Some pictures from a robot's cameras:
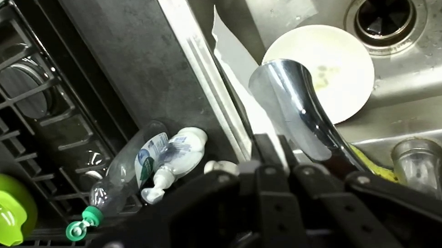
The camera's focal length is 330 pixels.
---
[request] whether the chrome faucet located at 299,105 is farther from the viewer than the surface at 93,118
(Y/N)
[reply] N
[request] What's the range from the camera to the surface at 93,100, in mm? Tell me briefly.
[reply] About 597 mm from the camera.
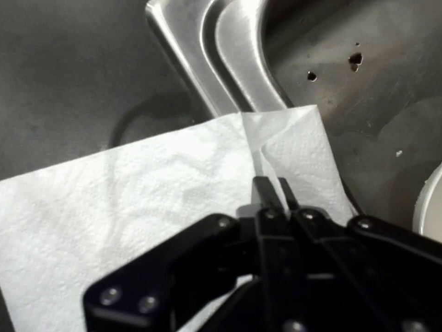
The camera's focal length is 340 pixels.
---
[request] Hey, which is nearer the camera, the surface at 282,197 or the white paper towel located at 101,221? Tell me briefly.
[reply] The surface at 282,197, by the look of it.
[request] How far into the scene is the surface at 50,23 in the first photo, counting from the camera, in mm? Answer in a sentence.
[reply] The depth is 558 mm.
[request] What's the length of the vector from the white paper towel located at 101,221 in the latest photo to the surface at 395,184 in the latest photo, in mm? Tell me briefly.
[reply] Somewhere around 298 mm.
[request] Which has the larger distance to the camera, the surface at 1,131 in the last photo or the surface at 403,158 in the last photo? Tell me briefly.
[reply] The surface at 403,158 in the last photo, by depth.
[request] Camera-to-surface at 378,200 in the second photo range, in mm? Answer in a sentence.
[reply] I'd estimate 350 mm.
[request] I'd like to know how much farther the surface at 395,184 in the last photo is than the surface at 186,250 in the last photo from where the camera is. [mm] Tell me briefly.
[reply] 249 mm more distance.
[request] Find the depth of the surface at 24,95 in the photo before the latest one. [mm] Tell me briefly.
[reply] Close to 586 mm.
